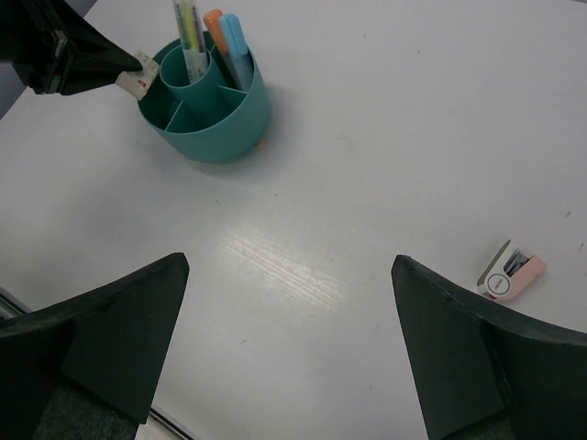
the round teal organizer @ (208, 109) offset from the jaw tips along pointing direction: 0.29 metres
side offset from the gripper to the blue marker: 0.08 metres left
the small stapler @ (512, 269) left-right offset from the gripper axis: 0.22 metres right
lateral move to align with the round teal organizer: 0.11 metres left
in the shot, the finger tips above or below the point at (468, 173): below
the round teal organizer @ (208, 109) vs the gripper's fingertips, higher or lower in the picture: higher
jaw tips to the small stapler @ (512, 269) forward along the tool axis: 0.11 metres
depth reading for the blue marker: 0.40 metres
